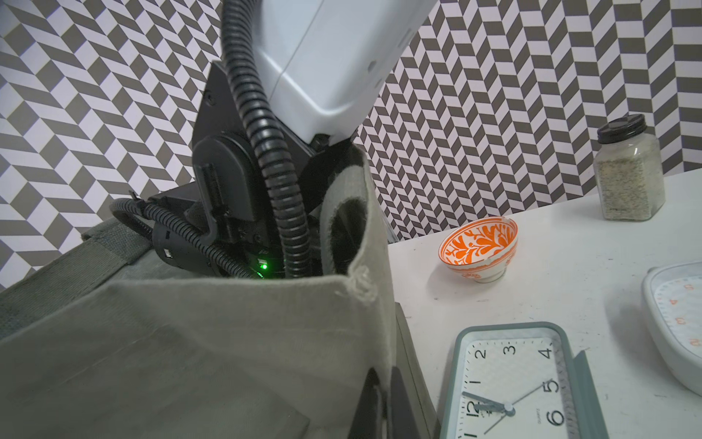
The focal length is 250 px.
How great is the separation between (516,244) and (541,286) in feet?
0.19

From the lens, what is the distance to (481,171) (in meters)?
0.55

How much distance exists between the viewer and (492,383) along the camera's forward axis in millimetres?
226

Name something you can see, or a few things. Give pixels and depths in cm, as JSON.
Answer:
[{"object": "orange patterned bowl", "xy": [479, 246], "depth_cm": 40.2}]

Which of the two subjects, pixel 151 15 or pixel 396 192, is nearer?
pixel 151 15

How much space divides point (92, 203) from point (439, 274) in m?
0.52

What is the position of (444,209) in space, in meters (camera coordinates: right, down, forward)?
(0.223, -0.039, 0.644)

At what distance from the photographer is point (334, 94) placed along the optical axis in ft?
0.33

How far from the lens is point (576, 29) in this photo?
0.38m

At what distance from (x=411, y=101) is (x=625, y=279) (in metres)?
0.46

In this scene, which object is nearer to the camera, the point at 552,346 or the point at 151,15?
the point at 552,346

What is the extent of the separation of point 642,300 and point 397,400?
0.27m

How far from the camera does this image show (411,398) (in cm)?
24.9

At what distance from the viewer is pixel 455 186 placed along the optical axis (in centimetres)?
59.9

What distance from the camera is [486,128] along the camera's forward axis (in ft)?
1.65

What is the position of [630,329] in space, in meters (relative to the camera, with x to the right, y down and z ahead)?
(0.236, 0.085, 0.213)

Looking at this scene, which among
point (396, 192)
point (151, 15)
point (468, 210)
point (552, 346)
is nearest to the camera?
point (552, 346)

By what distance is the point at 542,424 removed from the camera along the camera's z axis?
186mm
